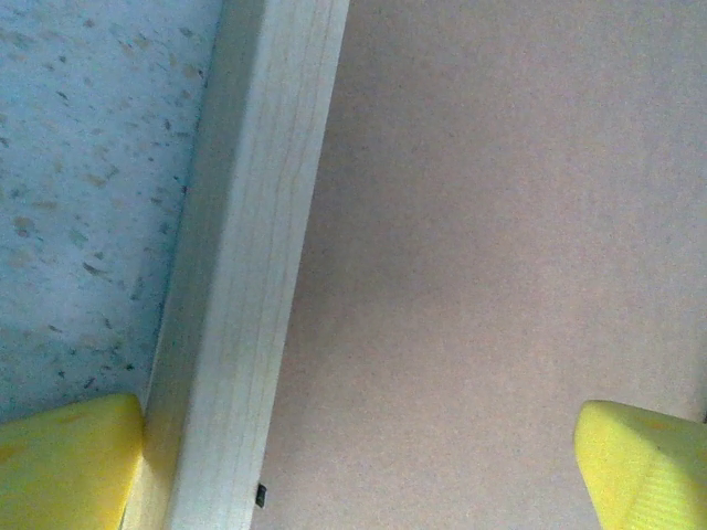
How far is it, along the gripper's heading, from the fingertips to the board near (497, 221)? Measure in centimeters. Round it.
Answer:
10 cm.
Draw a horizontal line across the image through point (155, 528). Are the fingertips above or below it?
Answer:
Above.
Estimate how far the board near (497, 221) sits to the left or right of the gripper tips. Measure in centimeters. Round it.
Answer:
6 cm to the right.
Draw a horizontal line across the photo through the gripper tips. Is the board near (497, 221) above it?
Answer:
Yes.
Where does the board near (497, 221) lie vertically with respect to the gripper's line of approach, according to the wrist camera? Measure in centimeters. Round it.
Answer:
1 cm up.
